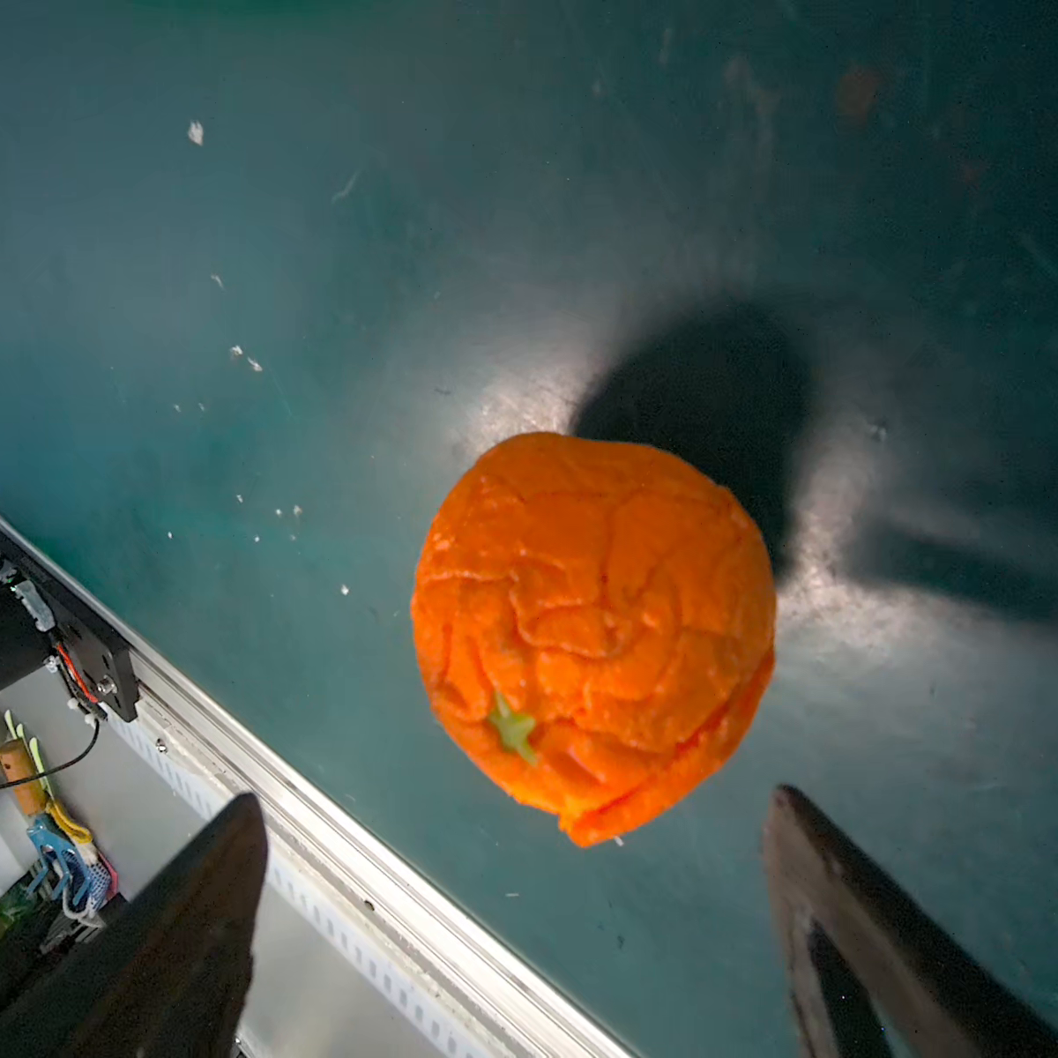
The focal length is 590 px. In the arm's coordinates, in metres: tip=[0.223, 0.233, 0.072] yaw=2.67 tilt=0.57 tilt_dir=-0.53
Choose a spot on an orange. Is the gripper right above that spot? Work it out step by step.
Orange: at (591, 597)
Spot straight below the gripper: (651, 617)
Error right in the picture ≈ 0.008 m (as if seen from straight overhead; perspective puts the point's pixel left of the landing spot)
Error up in the picture ≈ 0.040 m
Picture right, in the arm's axes = (cos(yaw), sin(yaw)) = (cos(2.67), sin(2.67)) = (-0.891, 0.454)
Picture up, in the arm's axes = (-sin(yaw), cos(yaw)) = (-0.454, -0.891)
Move = error right × picture right + error up × picture up = 0.008 × (-0.891, 0.454) + 0.040 × (-0.454, -0.891) = (-0.025, -0.032) m
Target = tip + move = (0.223, 0.233) + (-0.025, -0.032) = (0.198, 0.201) m
Distance to move = √((-0.025)² + (-0.032)²) = 0.041 m
Lined up (within 0.02 m)? 0.041 ≥ 0.02, so no
